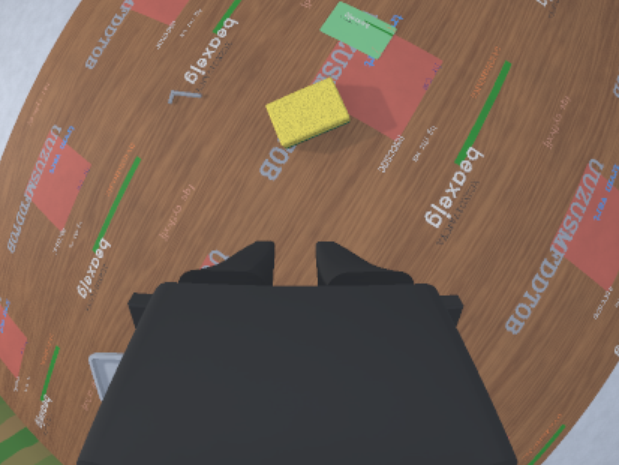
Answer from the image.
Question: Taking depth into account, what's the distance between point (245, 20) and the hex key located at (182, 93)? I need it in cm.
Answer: 13.4 cm

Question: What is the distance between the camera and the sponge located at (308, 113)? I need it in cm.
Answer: 39.9 cm

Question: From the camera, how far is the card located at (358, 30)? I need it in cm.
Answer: 40.8 cm

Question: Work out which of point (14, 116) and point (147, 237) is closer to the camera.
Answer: Point (147, 237)

